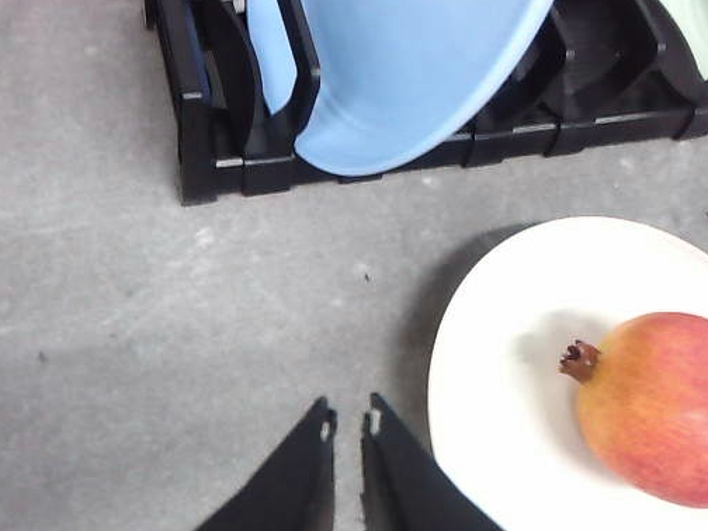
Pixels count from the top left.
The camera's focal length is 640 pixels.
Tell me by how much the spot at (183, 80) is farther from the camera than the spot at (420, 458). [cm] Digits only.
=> 14.0
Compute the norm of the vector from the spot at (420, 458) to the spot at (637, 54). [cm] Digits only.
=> 29.2
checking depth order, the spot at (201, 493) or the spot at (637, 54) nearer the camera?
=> spot at (201, 493)
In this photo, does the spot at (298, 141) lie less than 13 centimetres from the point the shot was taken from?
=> no
